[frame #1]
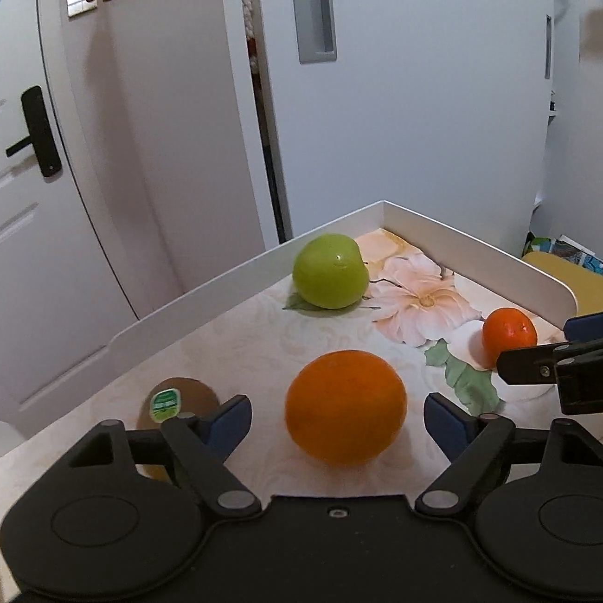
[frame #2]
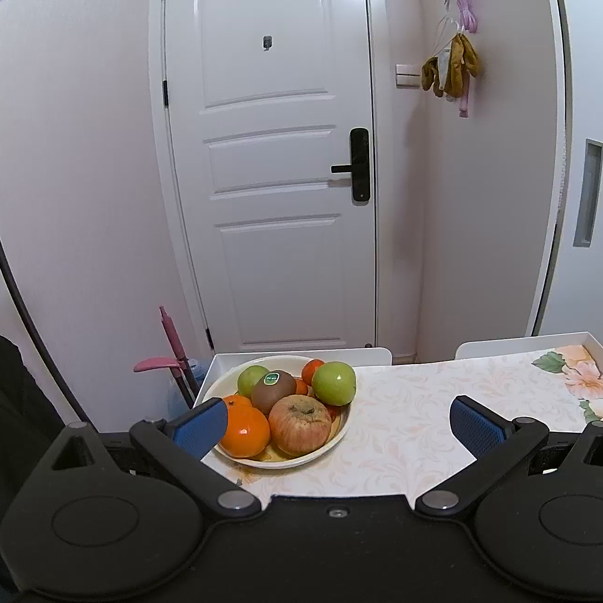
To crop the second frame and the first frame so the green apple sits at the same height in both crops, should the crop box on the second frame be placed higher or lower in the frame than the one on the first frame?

Lower

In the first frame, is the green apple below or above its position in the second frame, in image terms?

Above

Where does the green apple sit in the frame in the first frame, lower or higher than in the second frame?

Higher

